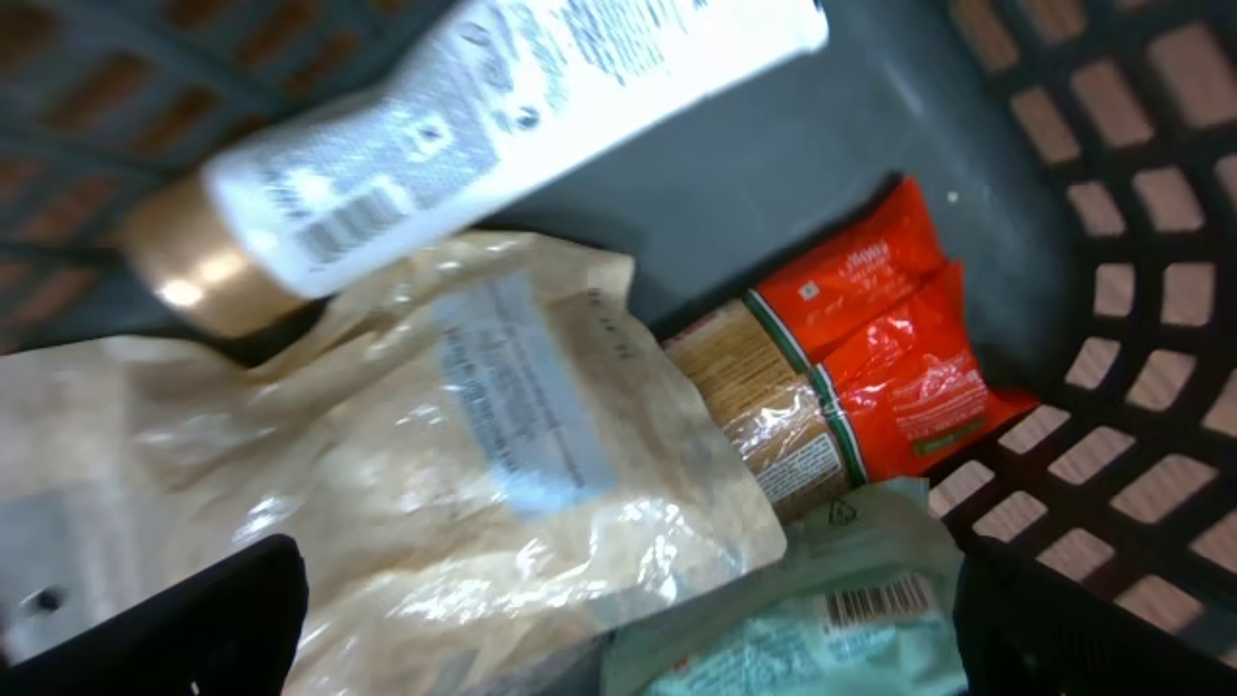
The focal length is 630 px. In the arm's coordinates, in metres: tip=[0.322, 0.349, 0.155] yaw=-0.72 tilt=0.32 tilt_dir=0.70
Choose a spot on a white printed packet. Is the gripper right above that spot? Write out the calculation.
White printed packet: at (474, 443)
Going straight down, the gripper lands at: (603, 425)
Offset right in the picture ~ -0.037 m
Offset up in the picture ~ -0.007 m
Picture right, in the arm's axes = (cos(yaw), sin(yaw)) = (cos(-0.72), sin(-0.72)) = (0.752, -0.659)
Picture up, in the arm's axes = (-sin(yaw), cos(yaw)) = (0.659, 0.752)
Move = offset right * picture right + offset up * picture up = -0.037 * (0.752, -0.659) + (-0.007) * (0.659, 0.752) = (-0.032, 0.019) m
Goal = tip + move = (0.322, 0.349) + (-0.032, 0.019) = (0.290, 0.368) m
Distance to move = sqrt((-0.032)**2 + 0.019**2) = 0.037 m
Lined up (within 0.02 m)? 0.037 >= 0.02, so no
